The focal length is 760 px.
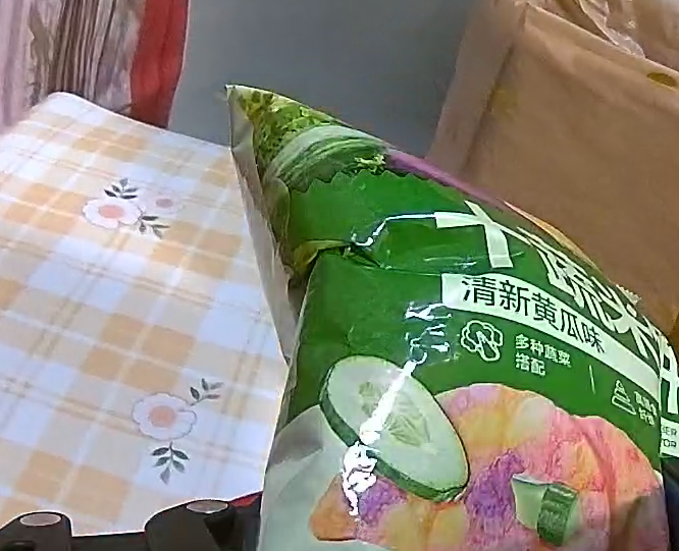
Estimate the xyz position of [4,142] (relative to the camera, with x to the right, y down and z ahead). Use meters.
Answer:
(-0.253, -0.098, 0.521)

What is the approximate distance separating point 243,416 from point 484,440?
0.27 m

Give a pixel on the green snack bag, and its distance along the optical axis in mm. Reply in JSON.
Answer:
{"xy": [442, 404], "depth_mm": 105}

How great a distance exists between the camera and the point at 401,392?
106 mm

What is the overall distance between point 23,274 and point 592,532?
0.38 metres

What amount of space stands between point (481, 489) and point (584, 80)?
0.557 feet

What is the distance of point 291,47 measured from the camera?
4.370 ft

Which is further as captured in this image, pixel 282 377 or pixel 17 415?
pixel 282 377

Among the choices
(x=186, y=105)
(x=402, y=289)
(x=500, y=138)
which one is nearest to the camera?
(x=402, y=289)

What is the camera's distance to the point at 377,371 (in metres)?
0.11

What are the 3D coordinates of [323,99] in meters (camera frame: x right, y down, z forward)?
(-0.037, -0.341, 1.455)

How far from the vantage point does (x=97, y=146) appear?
542mm

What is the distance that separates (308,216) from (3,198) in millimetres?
401

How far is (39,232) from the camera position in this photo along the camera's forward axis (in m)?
0.44

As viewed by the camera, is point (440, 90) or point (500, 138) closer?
point (500, 138)

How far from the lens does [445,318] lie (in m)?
0.11

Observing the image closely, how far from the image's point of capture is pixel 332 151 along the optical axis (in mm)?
142

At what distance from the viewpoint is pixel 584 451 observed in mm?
108
